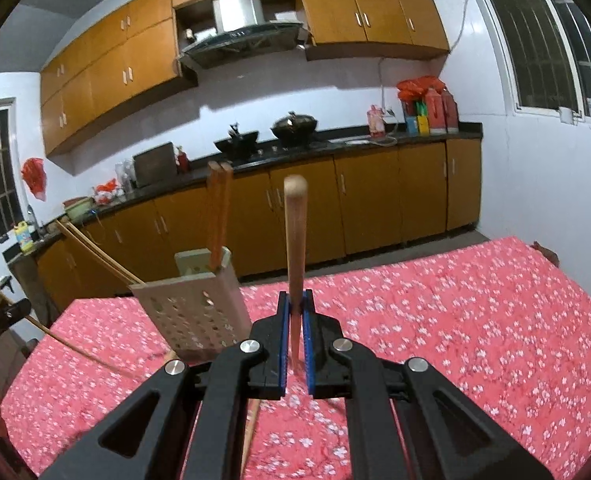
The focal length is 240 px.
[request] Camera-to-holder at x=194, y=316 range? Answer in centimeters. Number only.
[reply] 27
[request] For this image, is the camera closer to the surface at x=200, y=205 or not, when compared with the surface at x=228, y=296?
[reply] no
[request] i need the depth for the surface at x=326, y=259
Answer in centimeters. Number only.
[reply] 161
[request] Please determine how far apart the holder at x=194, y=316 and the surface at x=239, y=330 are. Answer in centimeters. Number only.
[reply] 6
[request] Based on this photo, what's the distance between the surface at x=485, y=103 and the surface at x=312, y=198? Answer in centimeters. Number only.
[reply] 144
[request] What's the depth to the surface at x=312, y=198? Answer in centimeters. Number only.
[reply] 141
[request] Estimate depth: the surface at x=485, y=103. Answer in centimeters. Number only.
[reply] 110
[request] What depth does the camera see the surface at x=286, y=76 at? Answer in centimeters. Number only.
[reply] 158
